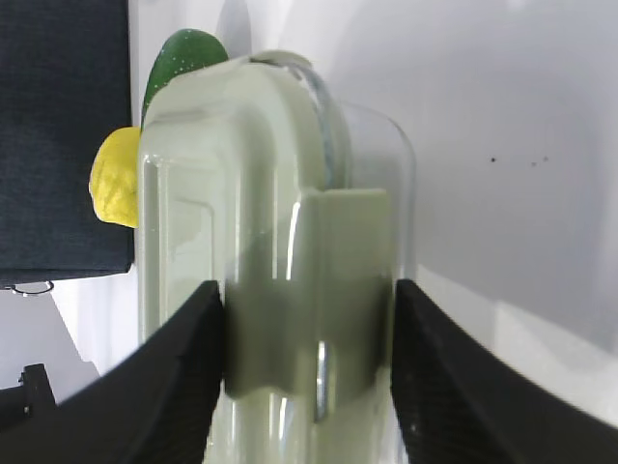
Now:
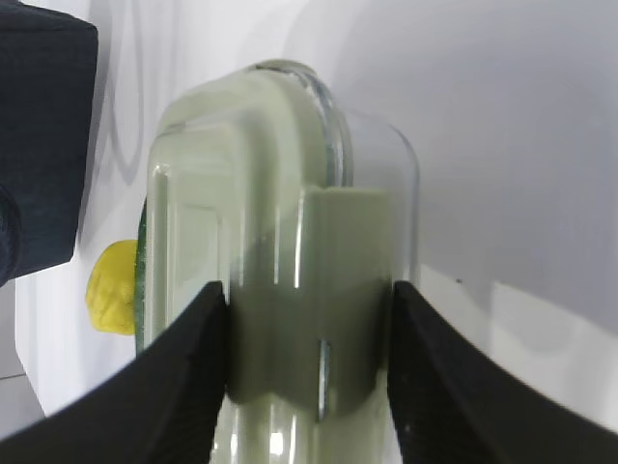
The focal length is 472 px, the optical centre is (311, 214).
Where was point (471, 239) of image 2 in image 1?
[485, 109]
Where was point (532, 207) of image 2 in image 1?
[563, 66]
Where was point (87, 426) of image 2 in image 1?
on the gripper
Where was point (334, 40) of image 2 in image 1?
out of view
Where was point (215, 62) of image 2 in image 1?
out of view
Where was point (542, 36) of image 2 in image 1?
out of view
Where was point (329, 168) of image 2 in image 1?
moved
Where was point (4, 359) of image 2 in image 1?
hidden
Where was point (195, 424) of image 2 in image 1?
on the gripper
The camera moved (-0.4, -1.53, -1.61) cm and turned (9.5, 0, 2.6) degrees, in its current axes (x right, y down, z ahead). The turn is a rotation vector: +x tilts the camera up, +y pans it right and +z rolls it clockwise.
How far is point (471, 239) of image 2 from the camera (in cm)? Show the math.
Same point in image 1: (485, 109)
Lens distortion: small
With the camera's turn undone = (485, 109) rotated by (-9.5, 0, -2.6) degrees = (478, 181)
Parallax in y = 181 − 239 = -58 px
Pixels from centre = 181 − 214 = -33 px
Depth = (focal length × move down − pixels from centre × move ahead) / parallax = (472 × (-1.53) − (-33) × (-1.61)) / (-58) = (-722.16 − 53.13) / (-58) = -775.29 / (-58) = 13.4 cm
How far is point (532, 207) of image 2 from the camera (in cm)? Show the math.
Same point in image 1: (563, 66)
Lens distortion: small
With the camera's turn undone = (563, 66) rotated by (-9.5, 0, -2.6) degrees = (548, 138)
Parallax in y = 138 − 207 = -69 px
Pixels from centre = 138 − 214 = -76 px
Depth = (focal length × move down − pixels from centre × move ahead) / parallax = (472 × (-1.53) − (-76) × (-1.61)) / (-69) = (-722.16 − 122.36) / (-69) = -844.52 / (-69) = 12.2 cm
